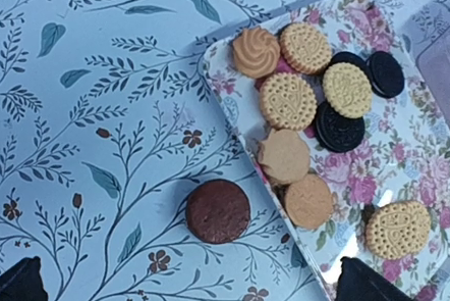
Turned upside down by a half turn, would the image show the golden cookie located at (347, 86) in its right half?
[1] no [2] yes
[1]
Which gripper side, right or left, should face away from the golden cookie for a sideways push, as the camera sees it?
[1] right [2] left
[2]
